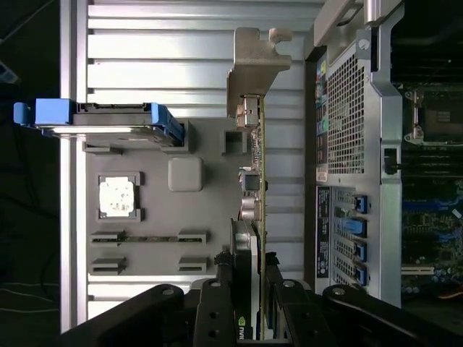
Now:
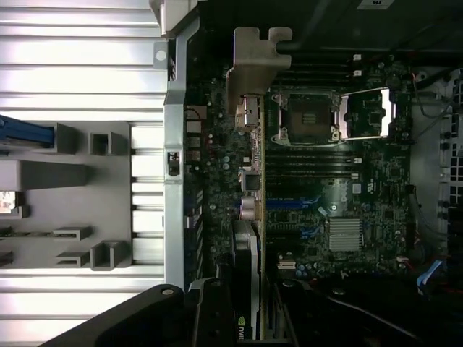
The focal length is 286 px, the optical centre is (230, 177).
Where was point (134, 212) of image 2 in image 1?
hidden
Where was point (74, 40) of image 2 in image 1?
[191, 34]
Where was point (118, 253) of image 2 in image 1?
hidden
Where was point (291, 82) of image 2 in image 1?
[425, 78]
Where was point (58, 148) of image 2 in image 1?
[189, 146]
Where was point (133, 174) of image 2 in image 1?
hidden
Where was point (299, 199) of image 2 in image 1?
[433, 201]
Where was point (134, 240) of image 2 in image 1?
hidden
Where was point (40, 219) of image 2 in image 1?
[154, 223]
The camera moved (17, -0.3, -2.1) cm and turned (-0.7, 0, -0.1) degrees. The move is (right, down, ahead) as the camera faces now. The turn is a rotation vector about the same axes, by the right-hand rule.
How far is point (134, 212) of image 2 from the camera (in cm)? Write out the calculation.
Match in image 1: hidden, so can't triangulate
Estimated depth ≈ 40.7 cm
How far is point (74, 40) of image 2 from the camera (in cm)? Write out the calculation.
Match in image 1: (191, 34)
Lens distortion: small
Without the rotation = (191, 34) rotated by (0.7, 0, 0.1) degrees = (191, 30)
Shift in x = 191 - 74 = 117 px
Pixels from centre = 191 - 230 = -39 px
Depth = (focal length * move right - pixels from centre * move ahead) / shift = (286 * 17 - (-39) * (-2.1)) / 117 = (4862 - 81.9) / 117 = 4780.1 / 117 = 40.9 cm
